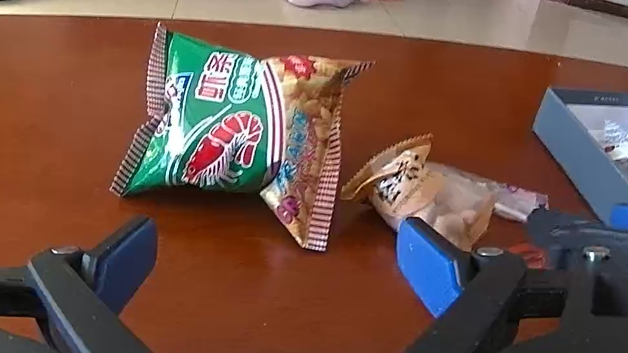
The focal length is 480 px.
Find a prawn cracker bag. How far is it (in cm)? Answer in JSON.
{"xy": [234, 122], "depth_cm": 24.3}
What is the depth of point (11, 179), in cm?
26.1
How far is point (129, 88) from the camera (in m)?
0.361
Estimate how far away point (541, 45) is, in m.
1.792
